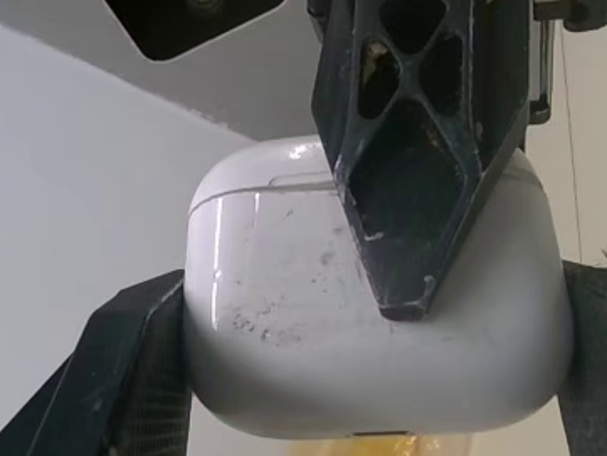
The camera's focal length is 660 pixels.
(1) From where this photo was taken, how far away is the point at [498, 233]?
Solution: about 8.6 cm
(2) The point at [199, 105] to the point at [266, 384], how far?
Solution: about 91.9 cm
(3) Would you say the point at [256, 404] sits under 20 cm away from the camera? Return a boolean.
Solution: true
